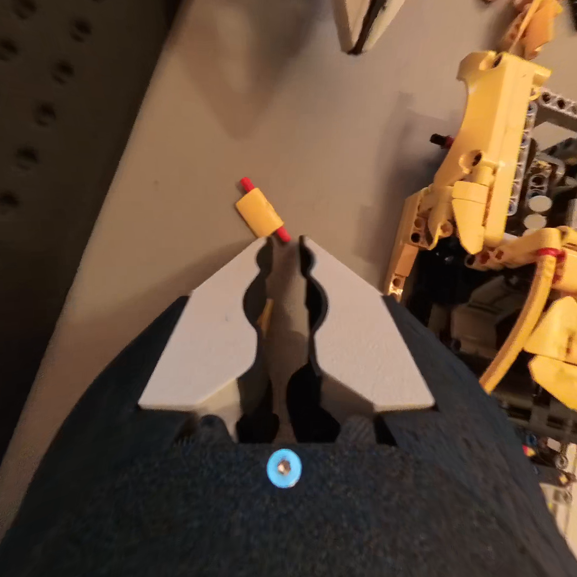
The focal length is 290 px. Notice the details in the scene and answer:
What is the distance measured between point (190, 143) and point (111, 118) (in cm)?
3.7

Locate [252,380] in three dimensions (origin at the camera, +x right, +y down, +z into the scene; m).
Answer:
(-0.009, 0.022, 0.073)

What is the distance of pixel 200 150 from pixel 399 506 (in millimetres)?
163

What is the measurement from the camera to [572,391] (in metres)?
0.10

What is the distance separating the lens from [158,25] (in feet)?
0.46

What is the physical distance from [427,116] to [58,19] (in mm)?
194

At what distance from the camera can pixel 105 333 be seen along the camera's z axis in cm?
14.4

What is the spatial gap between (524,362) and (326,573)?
0.13 meters

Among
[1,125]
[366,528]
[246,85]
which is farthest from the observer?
[246,85]

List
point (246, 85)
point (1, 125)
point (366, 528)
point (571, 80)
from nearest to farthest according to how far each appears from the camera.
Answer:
1. point (366, 528)
2. point (1, 125)
3. point (246, 85)
4. point (571, 80)

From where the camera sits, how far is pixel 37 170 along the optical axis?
0.12 metres

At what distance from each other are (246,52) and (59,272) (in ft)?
0.50

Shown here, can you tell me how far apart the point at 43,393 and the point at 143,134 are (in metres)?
0.14

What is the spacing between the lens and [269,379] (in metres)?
0.15

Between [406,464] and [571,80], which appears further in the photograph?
[571,80]

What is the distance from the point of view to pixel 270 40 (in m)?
0.15

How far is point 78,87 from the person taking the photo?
0.12 meters

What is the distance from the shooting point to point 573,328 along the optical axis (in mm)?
100

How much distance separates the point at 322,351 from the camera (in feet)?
0.25

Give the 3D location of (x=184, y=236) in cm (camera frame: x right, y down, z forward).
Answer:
(-5.5, -2.8, 14.9)

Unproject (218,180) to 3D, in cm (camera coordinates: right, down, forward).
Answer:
(-3.8, -5.8, 15.1)

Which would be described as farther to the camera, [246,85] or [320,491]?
[246,85]
